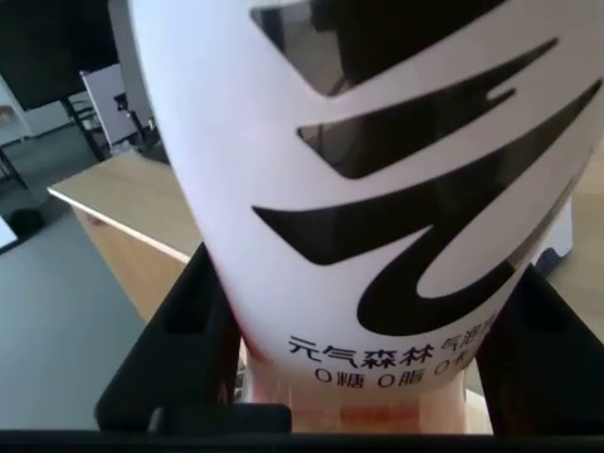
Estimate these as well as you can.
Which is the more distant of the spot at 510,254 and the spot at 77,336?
the spot at 77,336

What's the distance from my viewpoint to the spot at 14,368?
~209.7 centimeters

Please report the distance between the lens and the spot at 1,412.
~183.8 centimeters

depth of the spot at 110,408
~6.9 centimeters

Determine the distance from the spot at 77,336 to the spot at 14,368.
~29.8 centimeters

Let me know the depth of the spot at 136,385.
~7.2 centimeters

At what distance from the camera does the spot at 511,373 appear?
~7.8 centimeters

